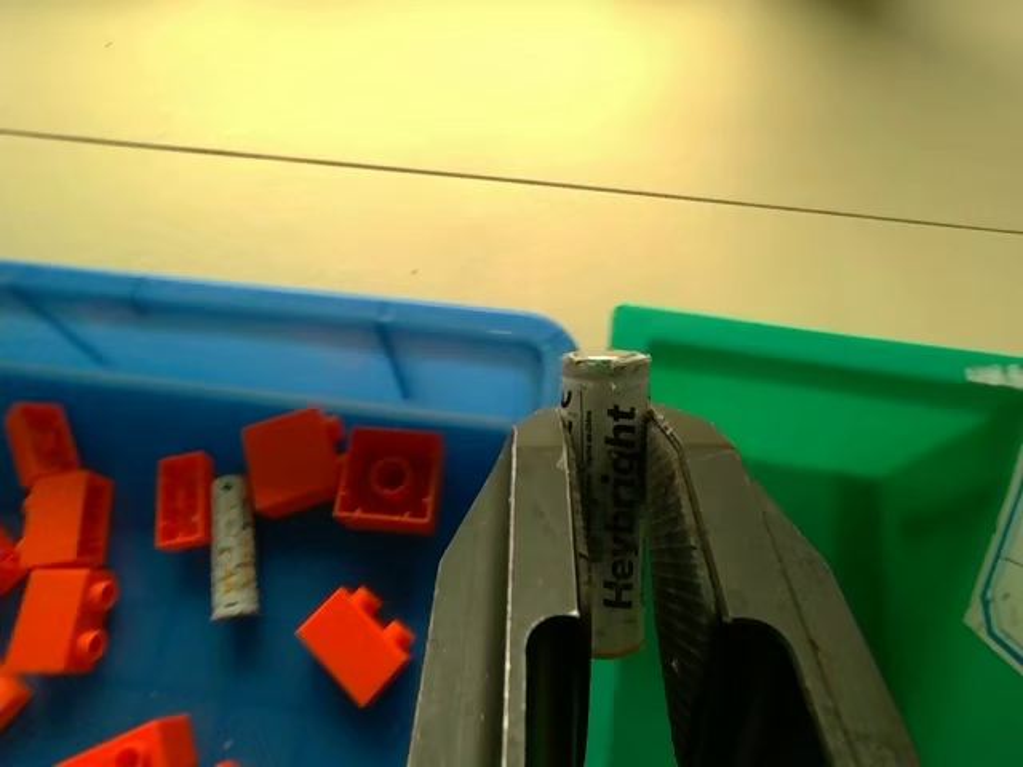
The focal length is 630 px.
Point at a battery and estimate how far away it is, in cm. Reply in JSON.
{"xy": [606, 497], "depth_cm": 9.5}
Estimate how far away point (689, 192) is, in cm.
28.1
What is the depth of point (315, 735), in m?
0.189
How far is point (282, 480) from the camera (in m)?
0.208
